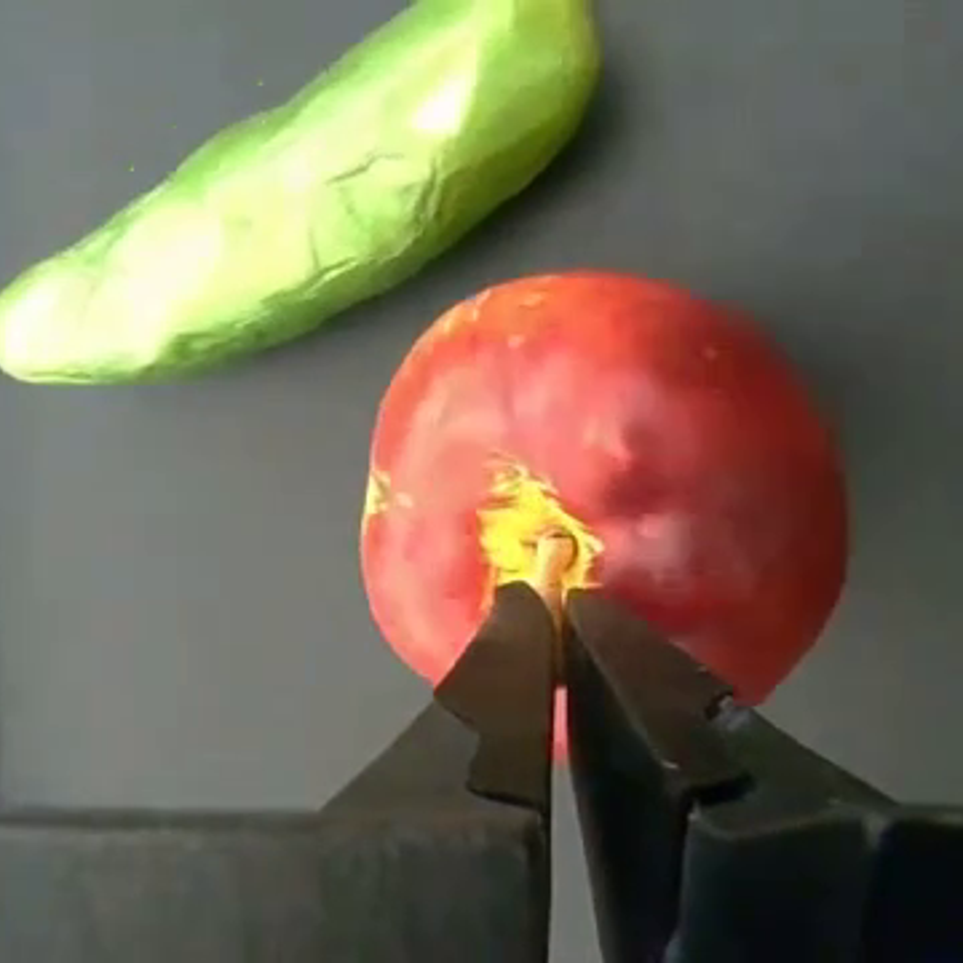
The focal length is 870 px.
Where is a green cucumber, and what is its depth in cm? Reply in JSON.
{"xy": [335, 188], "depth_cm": 16.5}
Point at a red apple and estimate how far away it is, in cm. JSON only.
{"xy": [597, 415], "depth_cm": 11.8}
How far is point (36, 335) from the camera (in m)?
0.203
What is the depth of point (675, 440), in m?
0.118
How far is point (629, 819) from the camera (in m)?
0.076
